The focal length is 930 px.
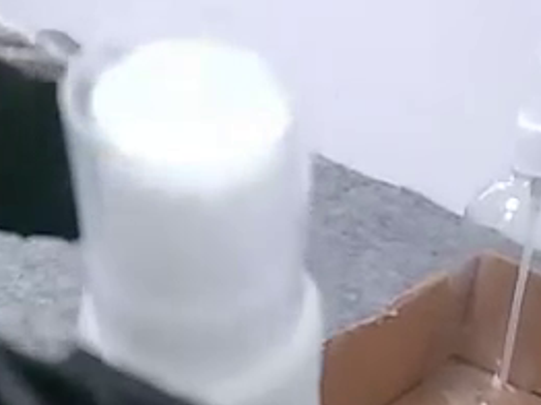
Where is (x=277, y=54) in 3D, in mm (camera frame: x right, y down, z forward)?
(4, -93, 608)

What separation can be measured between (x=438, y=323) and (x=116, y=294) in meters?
0.313

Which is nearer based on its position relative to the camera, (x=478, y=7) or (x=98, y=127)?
(x=98, y=127)

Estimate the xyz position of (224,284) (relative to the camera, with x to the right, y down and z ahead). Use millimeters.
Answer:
(-4, 6, 72)

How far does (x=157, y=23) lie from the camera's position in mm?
672

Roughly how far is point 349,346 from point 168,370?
0.827 feet

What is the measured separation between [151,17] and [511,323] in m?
0.395

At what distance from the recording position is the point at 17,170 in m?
0.084

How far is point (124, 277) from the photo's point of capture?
2.97 inches

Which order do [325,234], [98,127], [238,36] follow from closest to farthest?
[98,127] < [325,234] < [238,36]

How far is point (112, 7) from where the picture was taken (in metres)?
0.700

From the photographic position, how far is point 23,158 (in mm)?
84

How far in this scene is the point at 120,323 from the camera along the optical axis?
0.077 meters

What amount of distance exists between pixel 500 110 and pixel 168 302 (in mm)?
467

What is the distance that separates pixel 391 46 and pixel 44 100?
1.595 feet

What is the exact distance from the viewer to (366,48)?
56.5 centimetres

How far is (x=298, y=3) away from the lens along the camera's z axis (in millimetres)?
590

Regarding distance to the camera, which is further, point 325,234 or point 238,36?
point 238,36

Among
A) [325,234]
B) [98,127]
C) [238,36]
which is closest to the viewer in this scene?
[98,127]

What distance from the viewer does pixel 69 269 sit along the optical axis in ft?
1.423

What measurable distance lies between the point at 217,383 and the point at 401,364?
29.4 cm

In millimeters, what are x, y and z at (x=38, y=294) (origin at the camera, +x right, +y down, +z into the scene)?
(-104, 41, 409)
